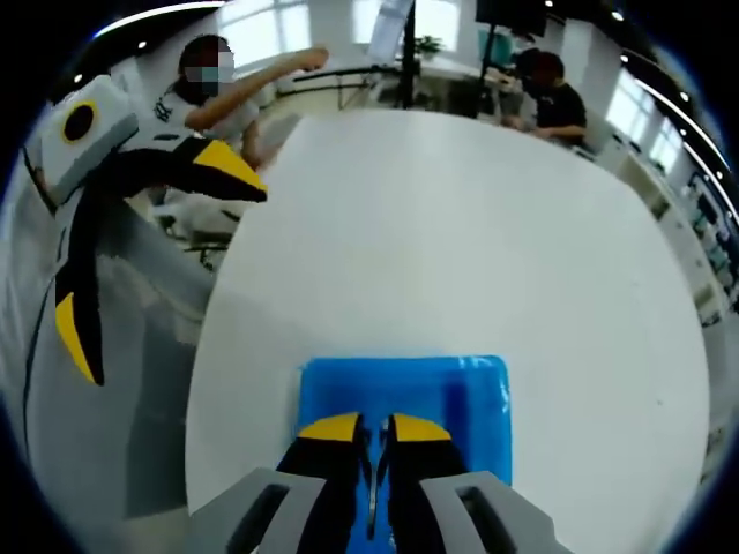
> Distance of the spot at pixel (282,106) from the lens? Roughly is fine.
224 centimeters.
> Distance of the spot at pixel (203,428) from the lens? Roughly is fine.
15 centimeters.
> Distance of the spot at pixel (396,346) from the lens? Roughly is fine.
20 centimeters.
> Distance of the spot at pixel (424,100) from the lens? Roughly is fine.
168 centimeters.
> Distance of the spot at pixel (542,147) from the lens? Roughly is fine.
43 centimeters.
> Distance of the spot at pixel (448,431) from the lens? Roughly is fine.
16 centimeters.
